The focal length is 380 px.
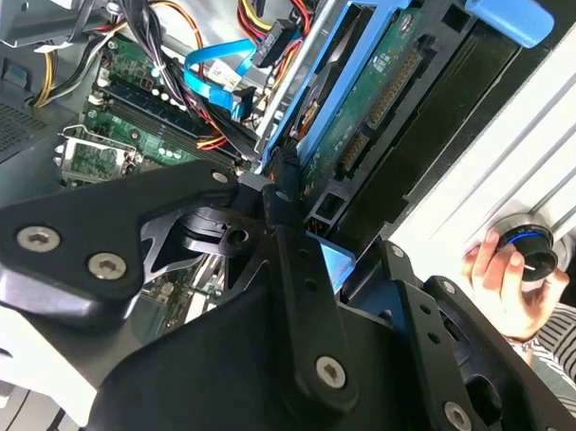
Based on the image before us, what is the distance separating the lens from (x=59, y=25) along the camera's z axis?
24.6 cm

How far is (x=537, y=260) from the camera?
408 millimetres

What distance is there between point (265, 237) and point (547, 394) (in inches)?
3.03

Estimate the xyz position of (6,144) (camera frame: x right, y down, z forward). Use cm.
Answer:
(-22.4, -5.7, 29.8)

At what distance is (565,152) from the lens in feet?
1.27

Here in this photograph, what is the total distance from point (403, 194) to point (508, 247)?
37.0 cm

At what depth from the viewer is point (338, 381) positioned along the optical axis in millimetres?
63

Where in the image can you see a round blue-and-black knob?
[528, 249]

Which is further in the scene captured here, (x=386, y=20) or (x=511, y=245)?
(x=511, y=245)

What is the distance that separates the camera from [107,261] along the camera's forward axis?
68 mm

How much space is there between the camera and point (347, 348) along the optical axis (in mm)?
70

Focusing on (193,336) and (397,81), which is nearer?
(193,336)

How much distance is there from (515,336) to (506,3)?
47.9 cm

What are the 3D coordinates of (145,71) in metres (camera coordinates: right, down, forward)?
(-0.131, -0.132, 0.343)

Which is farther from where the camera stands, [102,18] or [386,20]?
[102,18]

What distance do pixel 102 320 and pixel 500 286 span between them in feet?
1.43

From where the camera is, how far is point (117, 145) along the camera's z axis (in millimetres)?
379

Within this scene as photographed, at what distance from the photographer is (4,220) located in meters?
0.07
